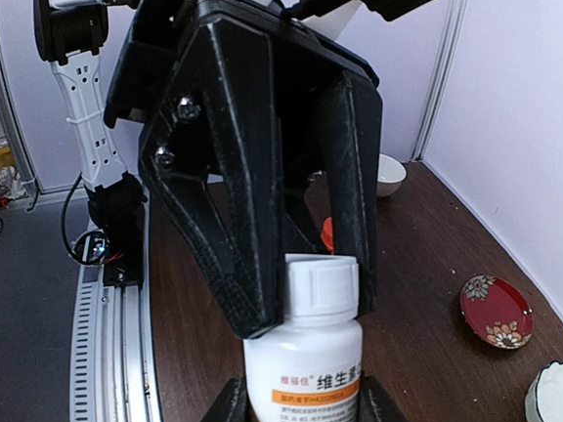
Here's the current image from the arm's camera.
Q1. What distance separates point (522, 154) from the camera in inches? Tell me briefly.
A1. Relative to the camera, point (522, 154) sits at a depth of 22.3 inches.

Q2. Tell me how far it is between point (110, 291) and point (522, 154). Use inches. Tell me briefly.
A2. Between point (110, 291) and point (522, 154), the distance is 32.5 inches.

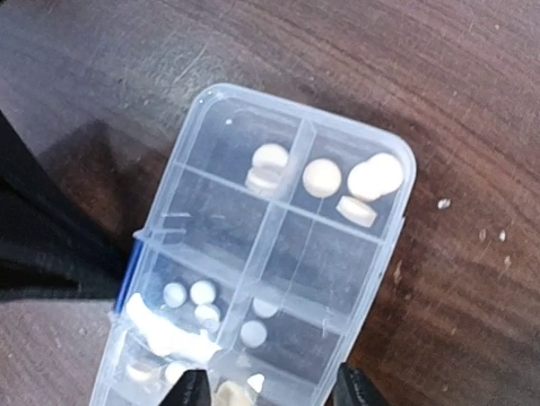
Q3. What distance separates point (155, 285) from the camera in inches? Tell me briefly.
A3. Relative to the camera, point (155, 285) sits at a depth of 4.4 inches.

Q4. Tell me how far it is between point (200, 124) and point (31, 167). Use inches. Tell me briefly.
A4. Between point (200, 124) and point (31, 167), the distance is 2.1 inches.

